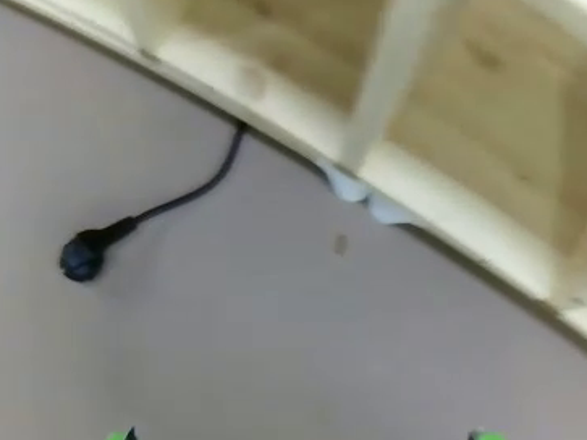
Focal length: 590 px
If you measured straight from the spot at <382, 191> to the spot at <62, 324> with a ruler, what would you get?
Approx. 28.5 cm
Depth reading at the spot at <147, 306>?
Approx. 47.0 cm
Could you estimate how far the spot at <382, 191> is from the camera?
Approx. 43.2 cm
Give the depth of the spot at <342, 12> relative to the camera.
Approx. 46.4 cm
